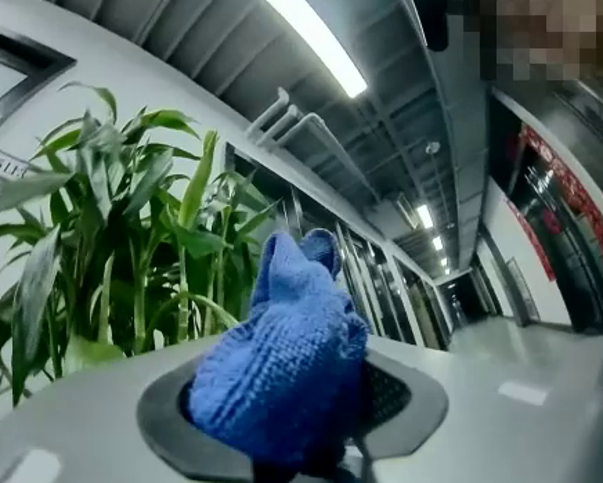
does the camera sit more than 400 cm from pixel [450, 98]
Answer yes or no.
No.

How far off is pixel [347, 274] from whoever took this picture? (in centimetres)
Approximately 209.8 cm.

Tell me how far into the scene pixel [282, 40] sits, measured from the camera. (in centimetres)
That's 131.5 cm.

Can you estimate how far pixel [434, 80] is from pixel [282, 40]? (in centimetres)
Estimated: 145.1 cm.

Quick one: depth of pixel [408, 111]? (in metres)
The depth is 2.065 m.

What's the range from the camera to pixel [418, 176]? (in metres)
Roughly 3.027 m from the viewpoint.

